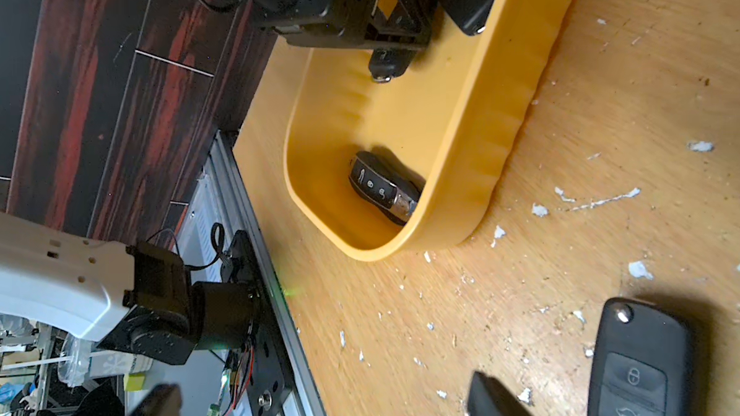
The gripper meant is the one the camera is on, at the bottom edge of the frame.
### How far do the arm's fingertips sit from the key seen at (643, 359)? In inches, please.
roughly 5.5 inches

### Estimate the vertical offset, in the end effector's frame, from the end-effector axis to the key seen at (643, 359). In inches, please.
down 1.7 inches

